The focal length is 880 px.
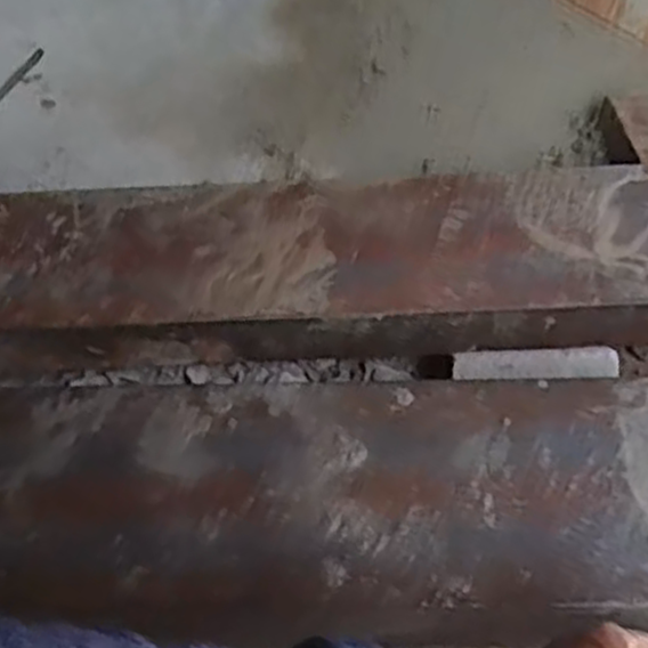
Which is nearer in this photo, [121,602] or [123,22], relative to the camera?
[121,602]

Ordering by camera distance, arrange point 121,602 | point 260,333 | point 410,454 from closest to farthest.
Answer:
point 121,602 < point 410,454 < point 260,333

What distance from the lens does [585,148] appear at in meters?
0.779

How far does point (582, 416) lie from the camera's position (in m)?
0.493

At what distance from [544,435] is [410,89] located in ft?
1.416

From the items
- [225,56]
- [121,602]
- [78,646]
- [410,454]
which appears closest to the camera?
[78,646]

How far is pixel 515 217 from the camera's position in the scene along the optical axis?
0.628 meters

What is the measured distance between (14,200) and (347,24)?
0.401 metres

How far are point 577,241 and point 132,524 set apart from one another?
355 mm

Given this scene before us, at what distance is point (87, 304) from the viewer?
1.868ft

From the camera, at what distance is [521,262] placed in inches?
23.94

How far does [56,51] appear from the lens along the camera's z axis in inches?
32.19

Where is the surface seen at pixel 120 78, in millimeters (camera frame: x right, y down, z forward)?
(-192, -232, 803)

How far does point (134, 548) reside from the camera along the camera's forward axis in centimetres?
44.1

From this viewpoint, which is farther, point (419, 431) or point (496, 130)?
point (496, 130)

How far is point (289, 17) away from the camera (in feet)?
2.781

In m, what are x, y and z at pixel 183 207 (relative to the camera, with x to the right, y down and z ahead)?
(-0.101, -0.084, 0.622)

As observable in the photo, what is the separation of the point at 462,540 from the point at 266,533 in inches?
3.80

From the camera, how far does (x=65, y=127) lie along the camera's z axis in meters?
0.767

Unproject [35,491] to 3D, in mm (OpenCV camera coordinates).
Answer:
(-150, 87, 455)

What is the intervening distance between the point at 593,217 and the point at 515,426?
0.684 ft

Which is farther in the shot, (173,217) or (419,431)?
(173,217)

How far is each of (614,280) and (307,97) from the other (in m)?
0.332
